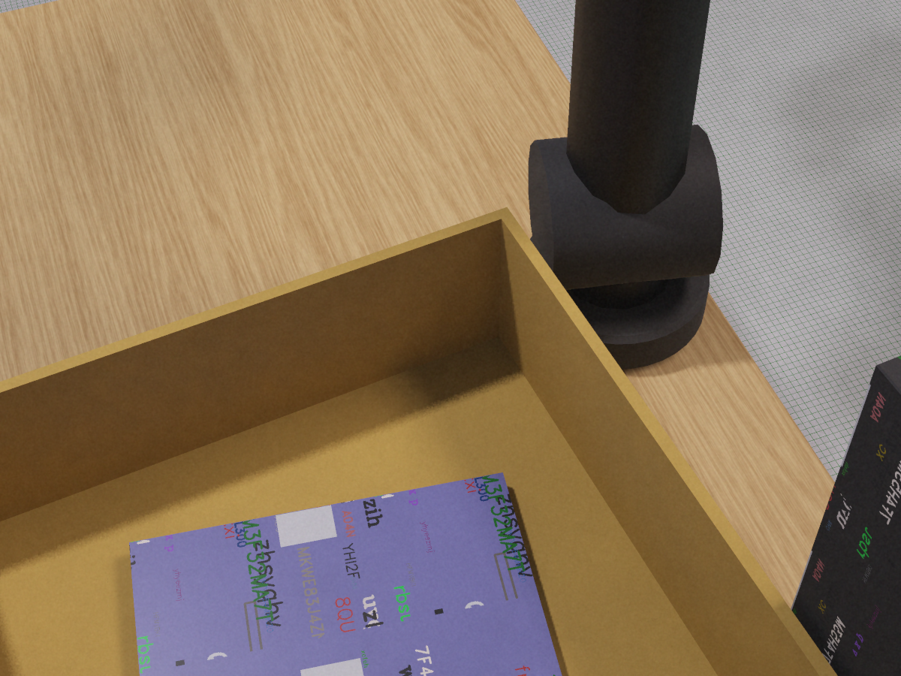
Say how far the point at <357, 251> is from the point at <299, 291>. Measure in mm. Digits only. 188
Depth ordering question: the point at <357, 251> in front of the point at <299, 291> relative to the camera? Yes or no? No
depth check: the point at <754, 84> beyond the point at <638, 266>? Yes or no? Yes
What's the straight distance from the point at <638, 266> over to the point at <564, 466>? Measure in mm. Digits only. 139
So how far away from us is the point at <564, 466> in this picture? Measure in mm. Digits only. 914
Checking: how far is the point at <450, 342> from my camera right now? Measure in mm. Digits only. 967
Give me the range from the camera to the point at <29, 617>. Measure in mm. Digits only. 849
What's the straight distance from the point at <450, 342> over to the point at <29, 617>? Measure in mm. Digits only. 326
